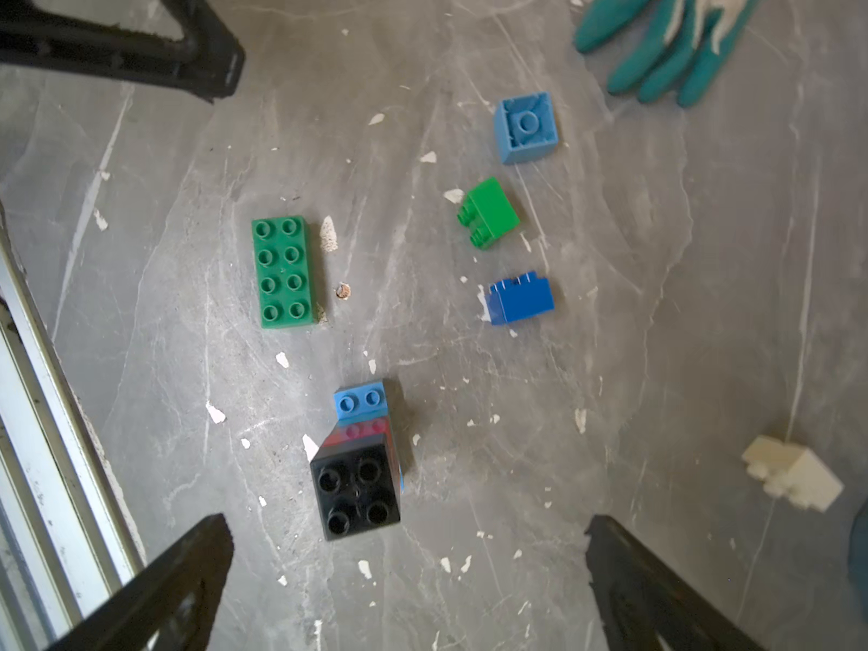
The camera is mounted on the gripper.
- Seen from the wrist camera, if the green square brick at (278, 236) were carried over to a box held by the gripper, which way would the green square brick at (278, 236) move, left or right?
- Right.
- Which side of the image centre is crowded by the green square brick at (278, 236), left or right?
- Left.
